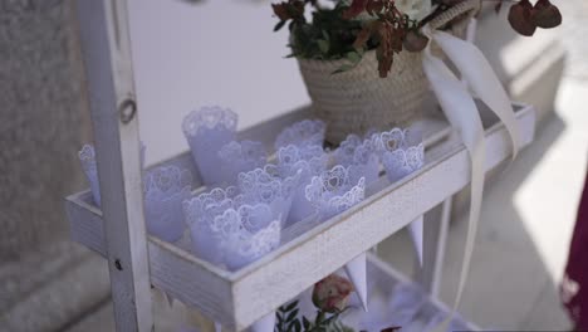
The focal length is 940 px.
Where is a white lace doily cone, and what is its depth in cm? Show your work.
Position in the image: (336, 203)
Edge pixels: (329, 170), (366, 308)
Size in pixels = √((366 − 329)² + (308 − 170)²) = 143 px
Real size ≈ 16.0 cm
Depth = focal length × real size / size in pixels = 940 × 16.0 / 143 = 105.2 cm
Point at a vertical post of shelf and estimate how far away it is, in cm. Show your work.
Position in the image: (434, 247)
Edge pixels: (429, 292), (445, 199)
Size in pixels = √((445 − 429)² + (292 − 199)²) = 94 px
Real size ≈ 16.2 cm
Depth = focal length × real size / size in pixels = 940 × 16.2 / 94 = 162.0 cm
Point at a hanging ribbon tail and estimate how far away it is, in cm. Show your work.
Position in the image: (481, 81)
Edge pixels: (437, 30), (519, 145)
Size in pixels = √((519 − 437)² + (145 − 30)²) = 141 px
Real size ≈ 17.3 cm
Depth = focal length × real size / size in pixels = 940 × 17.3 / 141 = 115.3 cm
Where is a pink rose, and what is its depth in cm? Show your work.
Position in the image: (332, 293)
Edge pixels: (315, 306), (348, 281)
Size in pixels = √((348 − 315)² + (306 − 281)²) = 41 px
Real size ≈ 5.2 cm
Depth = focal length × real size / size in pixels = 940 × 5.2 / 41 = 119.2 cm
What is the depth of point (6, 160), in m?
1.37
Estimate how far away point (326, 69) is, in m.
1.19
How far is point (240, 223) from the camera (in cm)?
98.1
